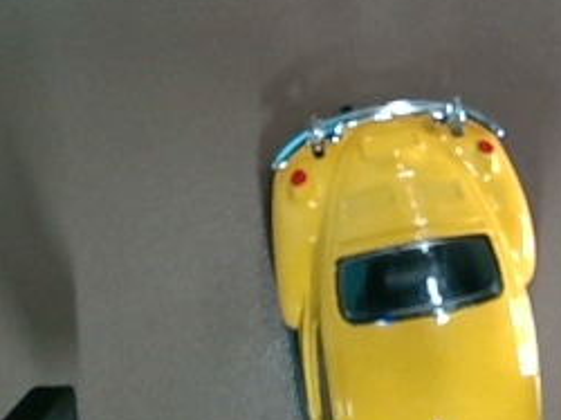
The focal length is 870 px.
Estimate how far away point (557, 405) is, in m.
0.186
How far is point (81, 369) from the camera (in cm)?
16.6
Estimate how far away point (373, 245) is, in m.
0.140
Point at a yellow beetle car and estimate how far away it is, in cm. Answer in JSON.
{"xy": [405, 250], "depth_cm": 14.0}
